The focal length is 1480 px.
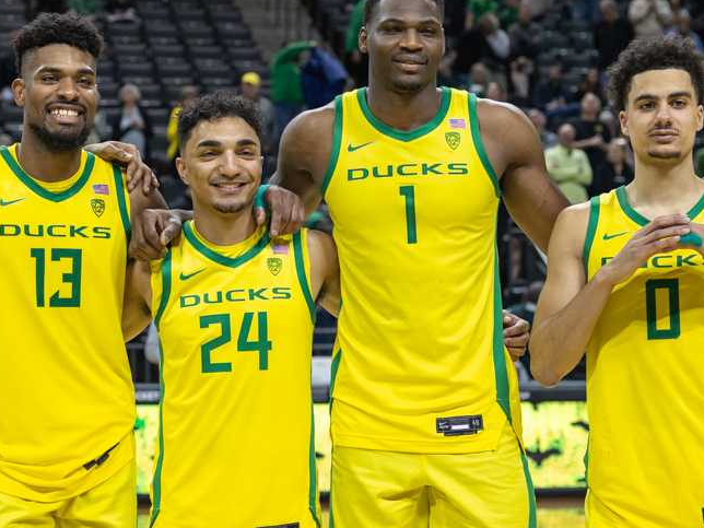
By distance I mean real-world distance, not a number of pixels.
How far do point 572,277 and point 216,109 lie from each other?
1128 mm

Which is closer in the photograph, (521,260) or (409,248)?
(409,248)

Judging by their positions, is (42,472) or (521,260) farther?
(521,260)

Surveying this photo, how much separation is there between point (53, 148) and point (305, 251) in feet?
2.63

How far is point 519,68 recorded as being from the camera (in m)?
15.3

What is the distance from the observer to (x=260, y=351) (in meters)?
4.16

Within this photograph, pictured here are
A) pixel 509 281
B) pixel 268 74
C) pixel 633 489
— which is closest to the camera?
pixel 633 489

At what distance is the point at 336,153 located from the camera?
447cm

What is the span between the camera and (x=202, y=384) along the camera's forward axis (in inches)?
163

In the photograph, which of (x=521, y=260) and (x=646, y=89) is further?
(x=521, y=260)

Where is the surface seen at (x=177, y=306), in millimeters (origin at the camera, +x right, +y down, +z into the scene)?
(-497, 122, 4197)

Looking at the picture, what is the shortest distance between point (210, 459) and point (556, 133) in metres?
9.95

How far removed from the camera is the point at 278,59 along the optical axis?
12735mm

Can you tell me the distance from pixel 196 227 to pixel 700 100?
4.86ft

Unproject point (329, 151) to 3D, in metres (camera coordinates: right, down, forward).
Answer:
(-0.07, -0.34, 4.50)

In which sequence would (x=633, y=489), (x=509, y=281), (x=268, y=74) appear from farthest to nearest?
(x=268, y=74) > (x=509, y=281) > (x=633, y=489)

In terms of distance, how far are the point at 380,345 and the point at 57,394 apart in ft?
3.11

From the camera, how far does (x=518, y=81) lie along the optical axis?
1517 centimetres

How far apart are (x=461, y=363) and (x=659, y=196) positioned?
742mm

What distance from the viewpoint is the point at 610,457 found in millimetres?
4097

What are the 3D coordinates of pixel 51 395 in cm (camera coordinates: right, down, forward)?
(-85, 37, 417)

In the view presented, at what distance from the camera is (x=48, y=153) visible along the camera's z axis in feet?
14.1

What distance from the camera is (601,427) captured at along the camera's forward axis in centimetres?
412
